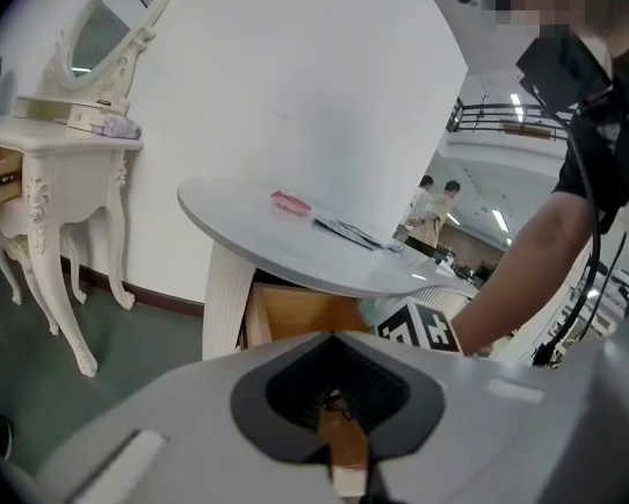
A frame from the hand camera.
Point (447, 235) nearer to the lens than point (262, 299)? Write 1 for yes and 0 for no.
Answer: 0
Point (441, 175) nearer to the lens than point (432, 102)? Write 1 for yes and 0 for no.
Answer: 0
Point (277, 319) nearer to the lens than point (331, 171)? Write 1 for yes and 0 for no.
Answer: 1
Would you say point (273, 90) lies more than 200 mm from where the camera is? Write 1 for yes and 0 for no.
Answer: 1
